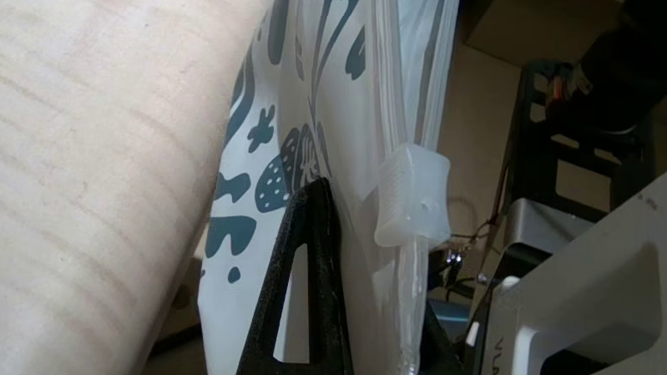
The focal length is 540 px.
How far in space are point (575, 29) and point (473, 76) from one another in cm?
25.3

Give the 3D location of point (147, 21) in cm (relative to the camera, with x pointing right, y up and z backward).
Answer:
(-9.3, 8.3, -26.9)

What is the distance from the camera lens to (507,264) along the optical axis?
0.495 meters

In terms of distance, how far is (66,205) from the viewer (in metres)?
0.205

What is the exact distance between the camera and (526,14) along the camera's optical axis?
4.587 ft

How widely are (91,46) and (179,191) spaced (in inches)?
3.32

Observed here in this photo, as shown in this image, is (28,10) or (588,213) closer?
(28,10)

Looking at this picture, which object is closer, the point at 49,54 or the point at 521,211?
the point at 49,54

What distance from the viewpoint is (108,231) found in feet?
0.680

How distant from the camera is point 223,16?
288mm

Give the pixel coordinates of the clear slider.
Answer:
[413,193]

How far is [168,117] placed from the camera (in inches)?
9.61

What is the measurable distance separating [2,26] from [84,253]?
0.123m

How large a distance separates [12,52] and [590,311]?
0.369m

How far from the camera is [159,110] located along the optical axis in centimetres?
24.4

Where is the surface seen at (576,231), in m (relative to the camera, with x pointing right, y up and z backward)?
(0.223, -0.042, -0.521)

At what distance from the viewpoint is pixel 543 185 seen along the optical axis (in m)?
0.546

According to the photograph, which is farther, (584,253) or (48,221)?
(584,253)
